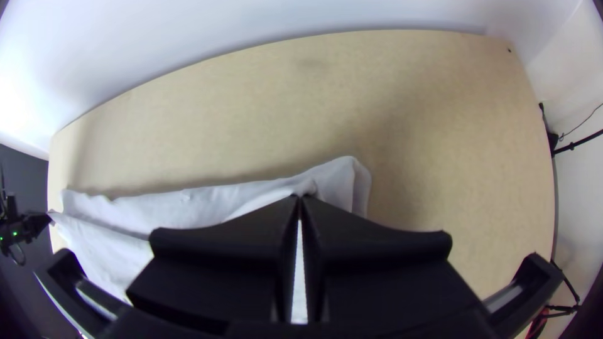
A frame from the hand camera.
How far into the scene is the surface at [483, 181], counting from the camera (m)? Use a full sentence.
Relative to the camera, the surface at [483, 181] sits at a depth of 0.152 meters.
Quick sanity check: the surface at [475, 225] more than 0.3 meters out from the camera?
Nope.
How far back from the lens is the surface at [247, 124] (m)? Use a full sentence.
The depth of the surface at [247, 124] is 0.207 meters.
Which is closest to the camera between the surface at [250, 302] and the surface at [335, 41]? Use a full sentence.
Between the surface at [250, 302] and the surface at [335, 41], the one closer to the camera is the surface at [250, 302].
